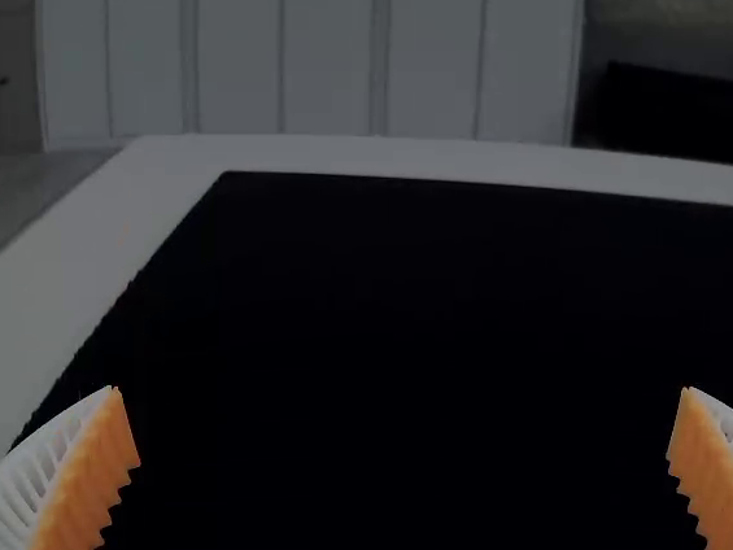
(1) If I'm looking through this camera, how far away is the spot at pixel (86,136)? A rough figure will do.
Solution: Maybe 3.7 metres.
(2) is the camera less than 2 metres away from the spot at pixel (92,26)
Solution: Nope
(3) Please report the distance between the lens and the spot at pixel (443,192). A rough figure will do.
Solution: The camera is 0.8 metres from the spot at pixel (443,192).
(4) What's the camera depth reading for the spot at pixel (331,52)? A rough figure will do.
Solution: The spot at pixel (331,52) sits about 3.4 metres away.
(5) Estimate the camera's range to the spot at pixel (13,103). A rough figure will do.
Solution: About 3.7 metres.
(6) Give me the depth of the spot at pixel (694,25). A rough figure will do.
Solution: Estimated at 3.6 metres.
